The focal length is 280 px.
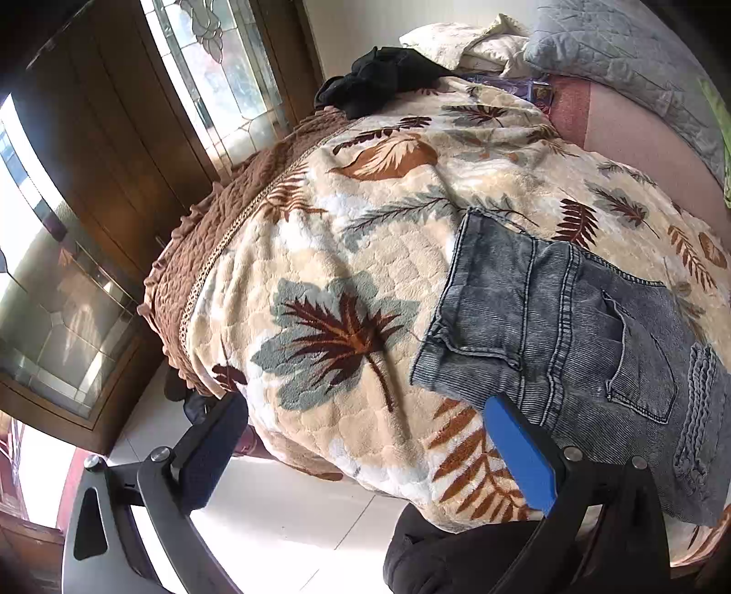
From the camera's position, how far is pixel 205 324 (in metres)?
0.273

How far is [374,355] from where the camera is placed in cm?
20.9

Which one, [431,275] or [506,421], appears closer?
[506,421]

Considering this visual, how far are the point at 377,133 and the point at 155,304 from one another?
46.4 cm

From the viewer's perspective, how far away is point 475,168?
0.328 metres

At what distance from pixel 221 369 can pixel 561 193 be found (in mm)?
491

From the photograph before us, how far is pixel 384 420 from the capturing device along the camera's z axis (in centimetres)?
19.4

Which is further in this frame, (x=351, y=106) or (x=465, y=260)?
(x=351, y=106)

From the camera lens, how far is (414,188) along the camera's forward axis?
320 mm

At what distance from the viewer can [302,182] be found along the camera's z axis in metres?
0.361

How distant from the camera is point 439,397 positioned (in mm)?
195

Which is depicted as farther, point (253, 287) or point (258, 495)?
point (258, 495)

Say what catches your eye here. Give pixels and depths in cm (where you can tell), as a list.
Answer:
- back pocket (639, 366)
- jeans (571, 319): 17.4 cm
- blanket (319, 256): 26.3 cm

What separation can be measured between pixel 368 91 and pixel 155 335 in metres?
0.944

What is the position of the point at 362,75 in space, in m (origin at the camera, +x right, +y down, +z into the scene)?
(-0.006, -0.546, 0.467)

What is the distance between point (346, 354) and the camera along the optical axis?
219mm

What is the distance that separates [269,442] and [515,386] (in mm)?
245

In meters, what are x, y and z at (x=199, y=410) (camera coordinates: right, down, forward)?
(-0.432, 0.251, 0.611)
